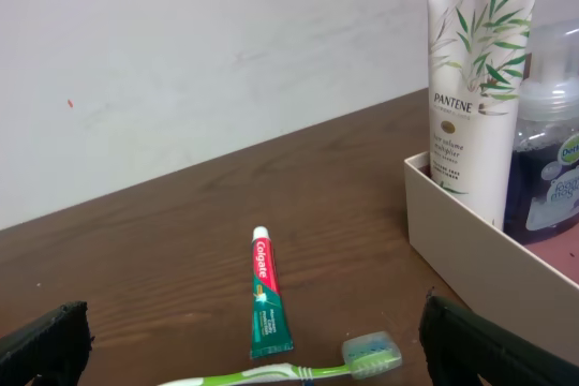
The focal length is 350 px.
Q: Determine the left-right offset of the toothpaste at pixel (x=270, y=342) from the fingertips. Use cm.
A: Looks like 1.8cm right.
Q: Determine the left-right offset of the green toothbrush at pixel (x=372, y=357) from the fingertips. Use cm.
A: Looks like 8.5cm right.
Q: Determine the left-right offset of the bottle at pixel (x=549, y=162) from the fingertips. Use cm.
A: Looks like 21.4cm right.
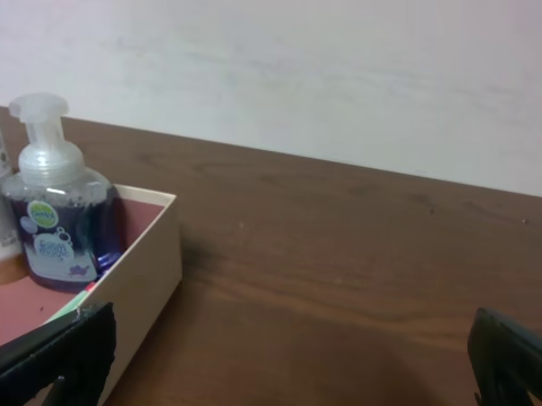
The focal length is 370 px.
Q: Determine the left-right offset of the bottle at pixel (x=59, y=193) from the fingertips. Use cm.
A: Looks like 17.0cm left.
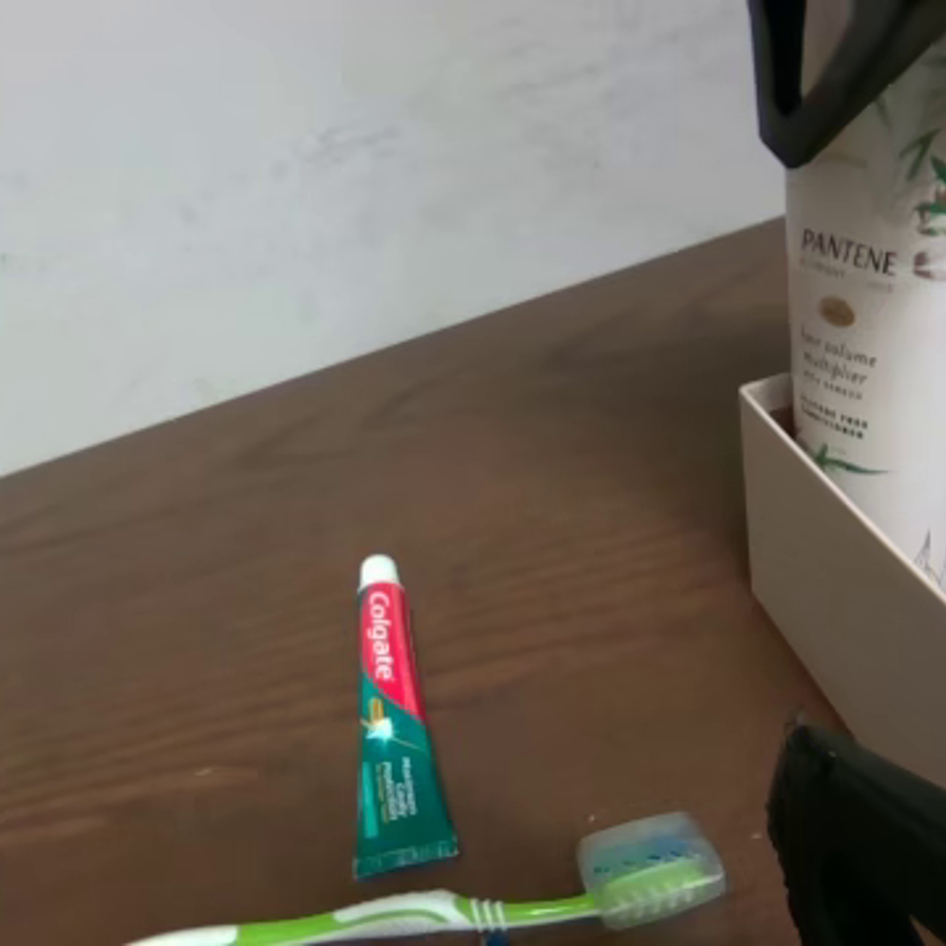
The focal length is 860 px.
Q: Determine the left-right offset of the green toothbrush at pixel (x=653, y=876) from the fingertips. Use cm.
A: Looks like 8.5cm right.
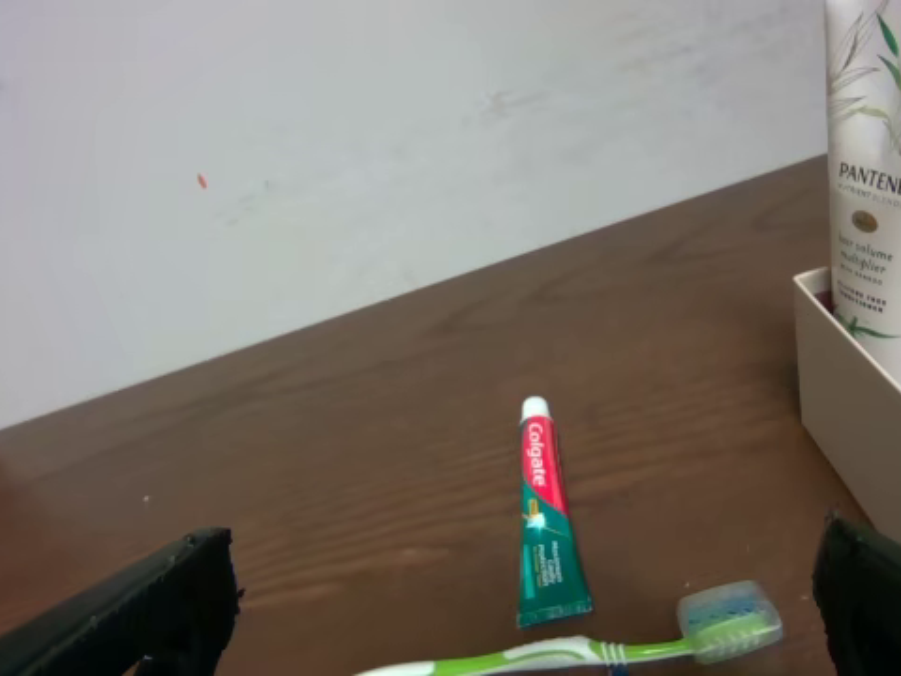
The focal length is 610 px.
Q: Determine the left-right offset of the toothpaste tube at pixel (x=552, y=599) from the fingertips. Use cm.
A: Looks like 1.8cm right.
